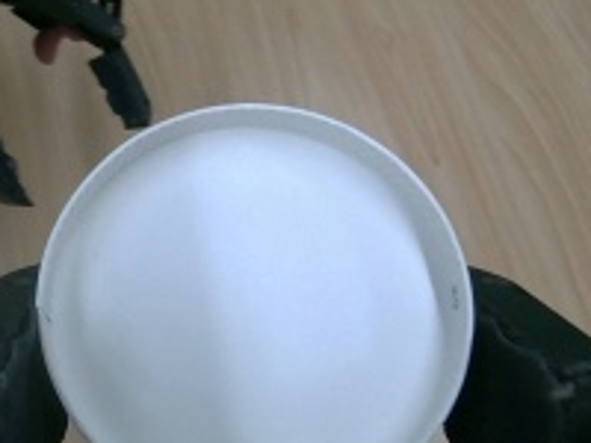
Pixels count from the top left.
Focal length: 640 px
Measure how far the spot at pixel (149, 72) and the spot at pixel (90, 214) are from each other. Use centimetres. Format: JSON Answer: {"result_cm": 37.2}
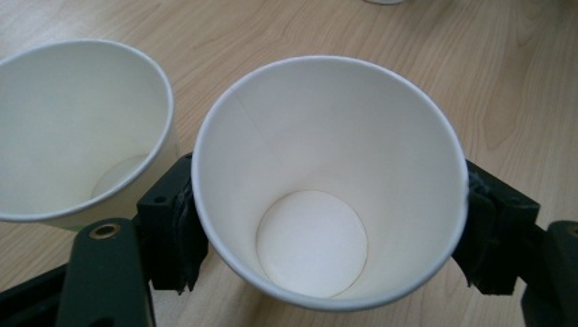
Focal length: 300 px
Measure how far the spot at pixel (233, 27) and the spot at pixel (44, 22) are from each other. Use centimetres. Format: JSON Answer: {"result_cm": 14.5}
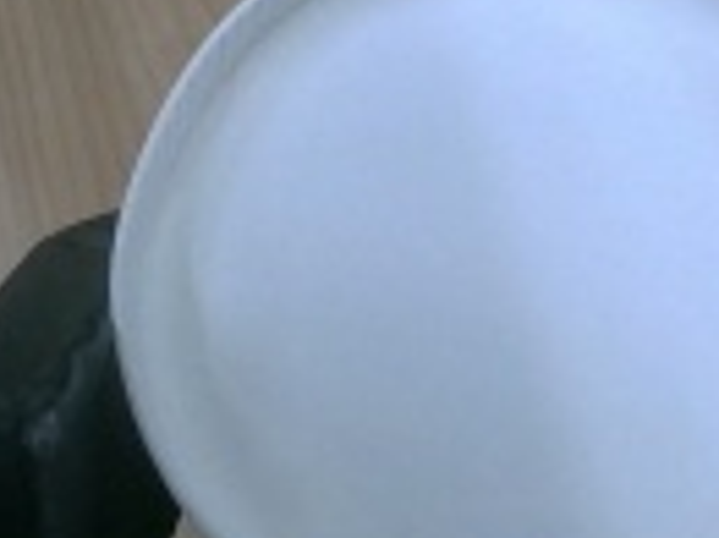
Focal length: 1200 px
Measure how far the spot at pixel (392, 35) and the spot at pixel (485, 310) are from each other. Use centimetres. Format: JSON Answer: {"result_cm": 2.2}
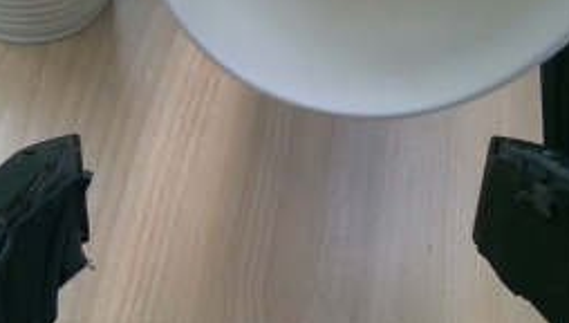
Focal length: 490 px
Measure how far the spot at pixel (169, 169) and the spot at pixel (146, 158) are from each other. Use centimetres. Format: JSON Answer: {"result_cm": 1.1}
